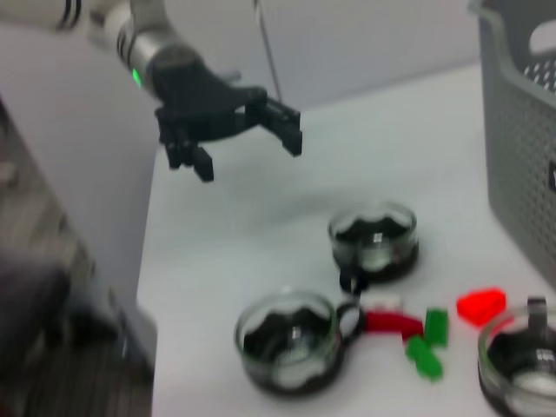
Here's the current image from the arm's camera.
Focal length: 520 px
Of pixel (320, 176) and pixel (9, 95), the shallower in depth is pixel (320, 176).
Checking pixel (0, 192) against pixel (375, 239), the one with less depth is pixel (375, 239).
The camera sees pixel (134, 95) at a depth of 0.831 m.
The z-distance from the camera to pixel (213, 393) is 0.408 m.
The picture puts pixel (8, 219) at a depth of 2.419 m.
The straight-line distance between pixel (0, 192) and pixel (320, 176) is 2.558 m.
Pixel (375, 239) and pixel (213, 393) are 0.199 m apart.
